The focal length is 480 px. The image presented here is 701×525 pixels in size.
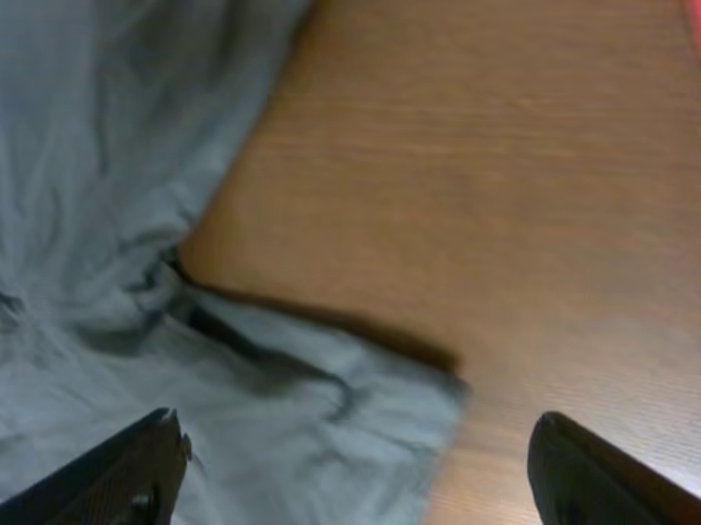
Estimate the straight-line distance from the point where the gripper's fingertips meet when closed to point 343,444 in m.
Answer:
0.21

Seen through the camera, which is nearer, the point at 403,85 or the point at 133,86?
the point at 403,85

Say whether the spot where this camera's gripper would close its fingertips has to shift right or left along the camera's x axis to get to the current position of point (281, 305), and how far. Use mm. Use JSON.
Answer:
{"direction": "left", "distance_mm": 45}

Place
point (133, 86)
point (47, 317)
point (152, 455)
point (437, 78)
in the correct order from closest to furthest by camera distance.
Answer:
point (152, 455) → point (437, 78) → point (133, 86) → point (47, 317)

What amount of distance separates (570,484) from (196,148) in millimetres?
302

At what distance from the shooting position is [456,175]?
0.27 meters

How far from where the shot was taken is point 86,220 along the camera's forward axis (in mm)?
352

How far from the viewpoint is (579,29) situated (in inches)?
9.61

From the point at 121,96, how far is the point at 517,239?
0.29 m

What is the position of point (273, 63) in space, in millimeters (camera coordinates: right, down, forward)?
(-48, -126, 300)

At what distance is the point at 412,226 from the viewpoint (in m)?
0.28

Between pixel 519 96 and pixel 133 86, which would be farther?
pixel 133 86

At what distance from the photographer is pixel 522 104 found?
25.4 cm

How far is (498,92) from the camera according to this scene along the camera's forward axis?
0.26 m

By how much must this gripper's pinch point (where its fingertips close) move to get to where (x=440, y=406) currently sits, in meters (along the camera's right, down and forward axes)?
(0.051, 0.048, 0.178)

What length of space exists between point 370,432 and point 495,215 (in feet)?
0.49

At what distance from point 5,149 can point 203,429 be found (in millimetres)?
273

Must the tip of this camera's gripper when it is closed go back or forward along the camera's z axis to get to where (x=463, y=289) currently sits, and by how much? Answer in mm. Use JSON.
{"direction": "forward", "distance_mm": 172}

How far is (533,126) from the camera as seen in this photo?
0.25 m

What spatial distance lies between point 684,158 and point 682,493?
8.87 inches

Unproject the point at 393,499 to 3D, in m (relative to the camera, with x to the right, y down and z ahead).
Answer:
(0.026, 0.143, 0.285)

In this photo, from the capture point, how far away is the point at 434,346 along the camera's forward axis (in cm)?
27.4

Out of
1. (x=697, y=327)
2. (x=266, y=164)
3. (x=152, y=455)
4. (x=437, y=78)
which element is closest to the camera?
(x=152, y=455)

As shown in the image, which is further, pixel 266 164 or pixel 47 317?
pixel 47 317

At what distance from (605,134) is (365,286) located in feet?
0.50

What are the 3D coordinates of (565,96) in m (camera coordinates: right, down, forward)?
(0.114, -0.088, 0.247)

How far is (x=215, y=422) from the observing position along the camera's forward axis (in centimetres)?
32.2
